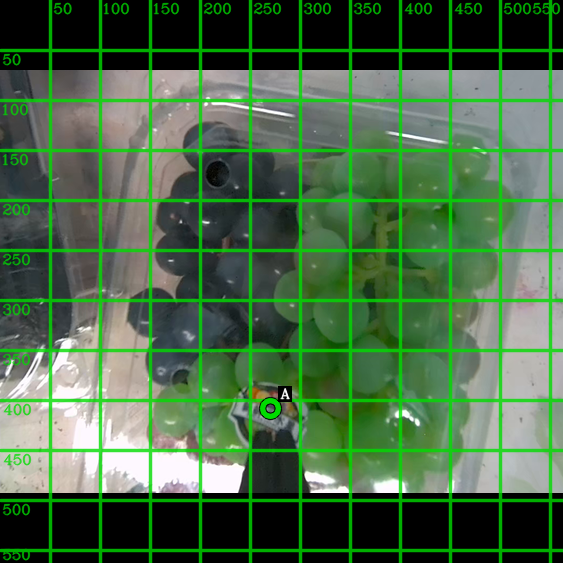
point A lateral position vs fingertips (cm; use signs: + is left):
-0.1
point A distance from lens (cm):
11.3
